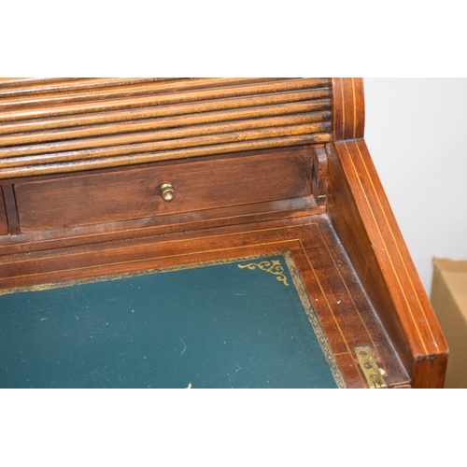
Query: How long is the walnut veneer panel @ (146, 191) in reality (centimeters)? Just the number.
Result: 32.0
